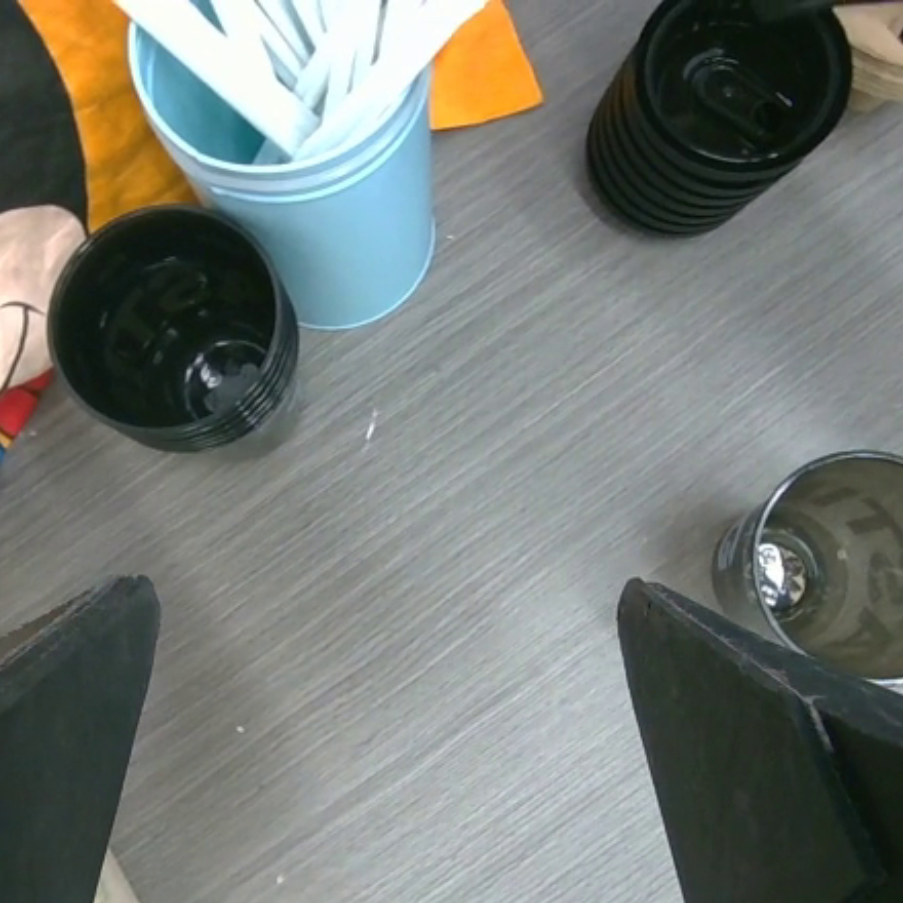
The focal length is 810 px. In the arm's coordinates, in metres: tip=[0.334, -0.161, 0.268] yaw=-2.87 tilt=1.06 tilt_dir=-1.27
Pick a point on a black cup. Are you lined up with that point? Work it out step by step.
Black cup: at (719, 101)
Spot straight below the gripper: (421, 626)
Gap right in the image ~ 0.134 m
Gap up in the image ~ 0.222 m
Image right, in the arm's axes = (cos(yaw), sin(yaw)) = (cos(-2.87), sin(-2.87)) = (-0.963, -0.268)
Image up, in the arm's axes = (-sin(yaw), cos(yaw)) = (0.268, -0.963)
Move = gap right * image right + gap up * image up = 0.134 * (-0.963, -0.268) + 0.222 * (0.268, -0.963) = (-0.070, -0.250) m
Goal = tip + move = (0.334, -0.161) + (-0.070, -0.250) = (0.264, -0.411) m
Length of the move = sqrt((-0.070)**2 + (-0.250)**2) = 0.260 m
Lined up (within 0.02 m)? 0.260 >= 0.02, so no
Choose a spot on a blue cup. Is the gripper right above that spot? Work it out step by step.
Blue cup: at (341, 220)
Spot straight below the gripper: (421, 626)
Gap right in the image ~ -0.027 m
Gap up in the image ~ 0.151 m
Image right, in the arm's axes = (cos(yaw), sin(yaw)) = (cos(-2.87), sin(-2.87)) = (-0.963, -0.268)
Image up, in the arm's axes = (-sin(yaw), cos(yaw)) = (0.268, -0.963)
Move = gap right * image right + gap up * image up = -0.027 * (-0.963, -0.268) + 0.151 * (0.268, -0.963) = (0.066, -0.138) m
Goal = tip + move = (0.334, -0.161) + (0.066, -0.138) = (0.400, -0.299) m
Length of the move = sqrt(0.066**2 + (-0.138)**2) = 0.153 m
Lined up (within 0.02 m)? 0.153 >= 0.02, so no
